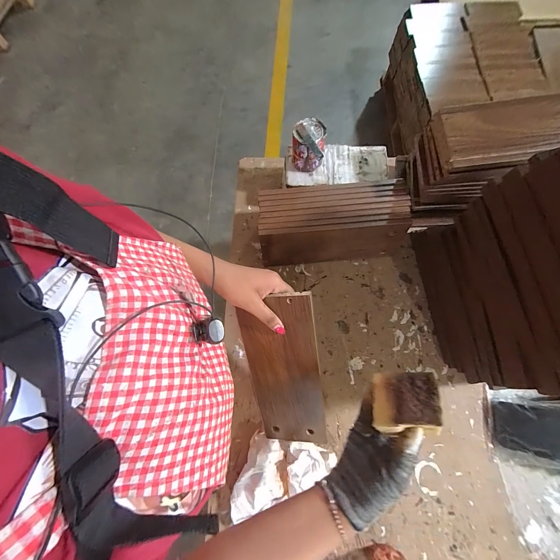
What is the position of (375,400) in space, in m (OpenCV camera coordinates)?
(0.113, 0.142, 0.298)

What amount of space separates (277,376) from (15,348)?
331 mm

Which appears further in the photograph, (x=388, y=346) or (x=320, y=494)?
(x=388, y=346)

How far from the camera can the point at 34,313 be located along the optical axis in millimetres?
143

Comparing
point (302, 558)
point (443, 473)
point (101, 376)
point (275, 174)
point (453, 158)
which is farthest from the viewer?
point (275, 174)

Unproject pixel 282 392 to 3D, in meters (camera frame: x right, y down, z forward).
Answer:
(0.005, 0.191, 0.426)

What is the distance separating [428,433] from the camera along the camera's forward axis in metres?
0.489

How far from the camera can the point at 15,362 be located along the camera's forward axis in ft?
0.473

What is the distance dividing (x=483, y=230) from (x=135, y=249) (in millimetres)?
538

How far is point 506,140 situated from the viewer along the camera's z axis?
0.410 m

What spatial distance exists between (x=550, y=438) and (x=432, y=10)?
2278 mm

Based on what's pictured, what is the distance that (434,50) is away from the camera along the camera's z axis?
5.170 ft

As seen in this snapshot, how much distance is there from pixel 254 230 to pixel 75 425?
49.8 centimetres

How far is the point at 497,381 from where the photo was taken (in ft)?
1.339

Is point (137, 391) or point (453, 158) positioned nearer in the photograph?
point (137, 391)

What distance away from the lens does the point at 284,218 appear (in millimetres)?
491

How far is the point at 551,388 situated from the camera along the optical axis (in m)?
0.330

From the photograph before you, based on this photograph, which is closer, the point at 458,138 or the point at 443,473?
the point at 458,138

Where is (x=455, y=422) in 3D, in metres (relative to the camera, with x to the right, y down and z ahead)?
(0.343, 0.278, 0.491)

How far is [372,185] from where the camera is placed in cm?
51.2

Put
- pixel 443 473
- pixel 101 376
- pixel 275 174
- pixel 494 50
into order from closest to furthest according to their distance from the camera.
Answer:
1. pixel 101 376
2. pixel 443 473
3. pixel 275 174
4. pixel 494 50

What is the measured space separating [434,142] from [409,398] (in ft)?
1.423

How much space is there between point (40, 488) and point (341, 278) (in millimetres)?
525
